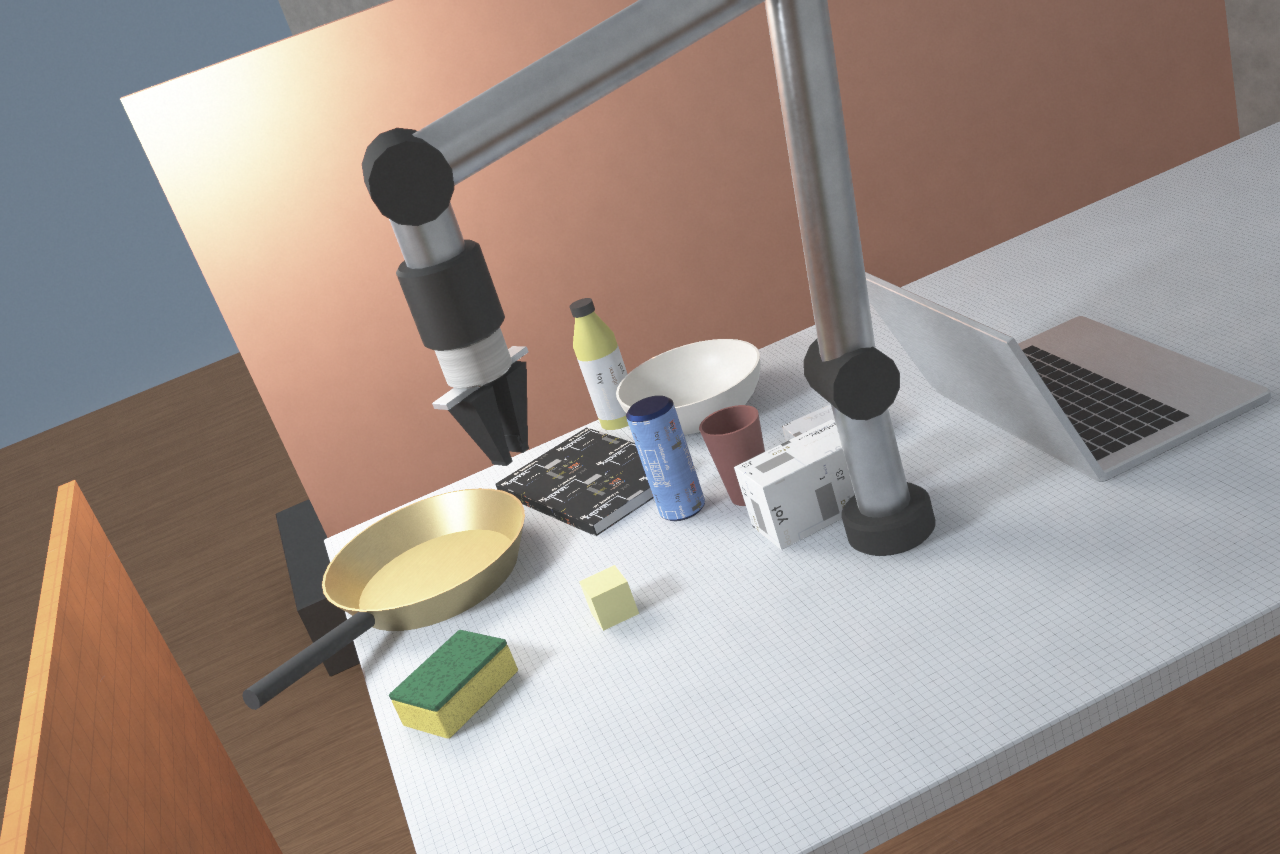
[request] So how far away from us is the book at [583, 481] in this picture? Measure in metres.
[reply] Depth: 1.59 meters.
[request] How long do you think the sponge at [453, 683] is? Measure in metres.
[reply] I make the sponge at [453, 683] about 0.12 meters.
